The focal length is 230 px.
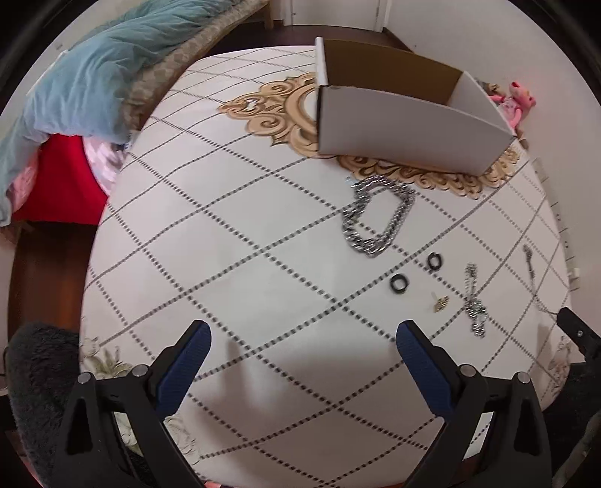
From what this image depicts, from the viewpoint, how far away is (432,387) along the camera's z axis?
0.07 m

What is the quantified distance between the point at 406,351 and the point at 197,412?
0.14 meters

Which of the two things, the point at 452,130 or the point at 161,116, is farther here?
the point at 161,116

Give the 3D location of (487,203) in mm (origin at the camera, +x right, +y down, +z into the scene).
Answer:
(183, -51, 170)

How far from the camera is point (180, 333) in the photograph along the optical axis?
0.14 metres

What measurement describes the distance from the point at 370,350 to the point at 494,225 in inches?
6.64

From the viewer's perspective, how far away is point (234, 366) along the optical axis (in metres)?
0.13

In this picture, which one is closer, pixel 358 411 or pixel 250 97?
pixel 358 411

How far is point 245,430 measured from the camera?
0.11 m

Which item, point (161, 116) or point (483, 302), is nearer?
point (483, 302)

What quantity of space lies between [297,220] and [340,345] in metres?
0.09

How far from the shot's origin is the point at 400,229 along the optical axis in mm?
159

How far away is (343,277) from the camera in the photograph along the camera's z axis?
14.8 centimetres

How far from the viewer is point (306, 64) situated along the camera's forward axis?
244 millimetres

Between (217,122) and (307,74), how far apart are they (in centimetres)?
13.9

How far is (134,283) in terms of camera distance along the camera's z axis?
0.14 m

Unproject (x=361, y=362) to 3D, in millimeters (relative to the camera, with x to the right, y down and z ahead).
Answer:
(37, 68, 130)

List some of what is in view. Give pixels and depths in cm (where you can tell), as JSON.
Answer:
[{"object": "small gold earring", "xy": [440, 303], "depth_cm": 14.1}, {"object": "blue blanket", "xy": [94, 75]}, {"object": "silver bracelet", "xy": [474, 304]}, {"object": "open white cardboard box", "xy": [406, 128], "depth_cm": 14.1}, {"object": "table", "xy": [225, 263], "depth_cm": 15.1}, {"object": "thick silver chain", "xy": [376, 218]}]
